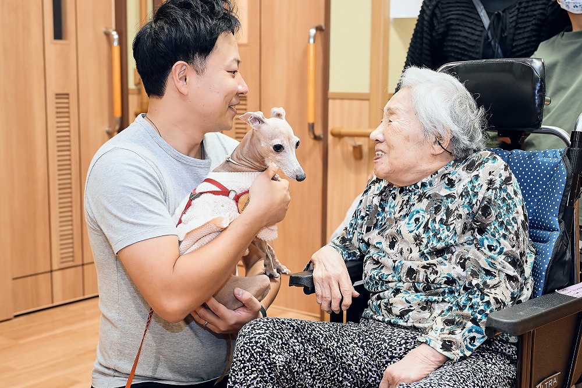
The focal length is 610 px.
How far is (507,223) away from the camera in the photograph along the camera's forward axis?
4.91ft

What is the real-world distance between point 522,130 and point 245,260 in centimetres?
91

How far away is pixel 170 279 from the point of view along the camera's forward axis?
129 centimetres

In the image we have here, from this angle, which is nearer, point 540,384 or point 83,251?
point 540,384

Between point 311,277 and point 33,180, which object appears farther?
point 33,180

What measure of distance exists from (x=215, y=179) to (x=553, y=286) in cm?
94

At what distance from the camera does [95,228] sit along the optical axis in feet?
4.64

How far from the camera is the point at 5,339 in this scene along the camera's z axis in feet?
9.99

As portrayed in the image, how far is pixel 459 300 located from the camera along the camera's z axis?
150cm

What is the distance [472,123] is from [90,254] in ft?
8.91

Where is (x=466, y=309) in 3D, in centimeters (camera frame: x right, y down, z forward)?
(42, 28, 146)

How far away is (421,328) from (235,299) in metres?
0.48

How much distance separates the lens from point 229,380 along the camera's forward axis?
132cm

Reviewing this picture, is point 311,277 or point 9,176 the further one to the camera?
point 9,176

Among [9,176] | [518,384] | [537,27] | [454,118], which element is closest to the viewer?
[518,384]

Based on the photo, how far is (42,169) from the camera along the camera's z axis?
11.3 feet

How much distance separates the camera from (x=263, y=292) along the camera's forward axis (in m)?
1.56

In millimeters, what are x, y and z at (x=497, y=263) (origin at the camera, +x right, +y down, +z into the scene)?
(499, 167, 1476)

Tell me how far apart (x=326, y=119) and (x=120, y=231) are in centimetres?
203

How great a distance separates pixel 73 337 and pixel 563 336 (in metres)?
2.42

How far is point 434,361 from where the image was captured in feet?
4.65

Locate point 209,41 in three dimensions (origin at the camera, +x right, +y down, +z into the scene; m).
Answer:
(-0.19, -0.36, 1.45)

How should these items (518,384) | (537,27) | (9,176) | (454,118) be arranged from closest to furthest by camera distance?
(518,384)
(454,118)
(537,27)
(9,176)
